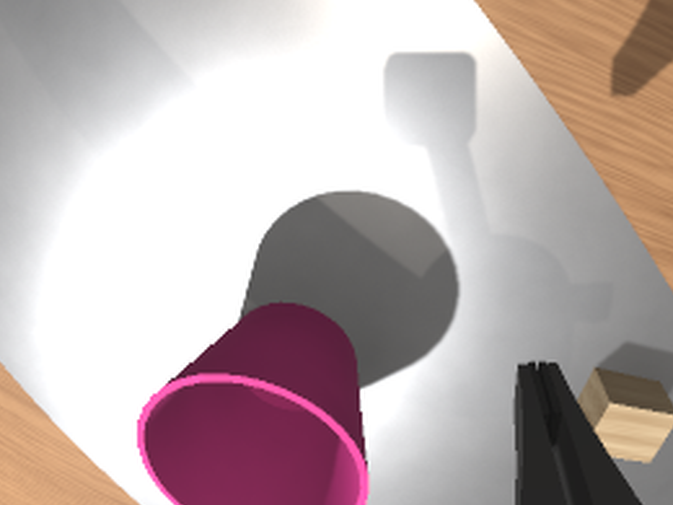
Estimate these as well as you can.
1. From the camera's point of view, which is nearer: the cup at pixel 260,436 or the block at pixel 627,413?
block
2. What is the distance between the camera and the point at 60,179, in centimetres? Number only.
25.4
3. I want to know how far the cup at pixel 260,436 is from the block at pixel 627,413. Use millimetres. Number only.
164
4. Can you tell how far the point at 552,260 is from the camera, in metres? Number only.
0.232
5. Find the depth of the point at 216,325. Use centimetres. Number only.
26.9
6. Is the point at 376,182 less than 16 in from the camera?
Yes
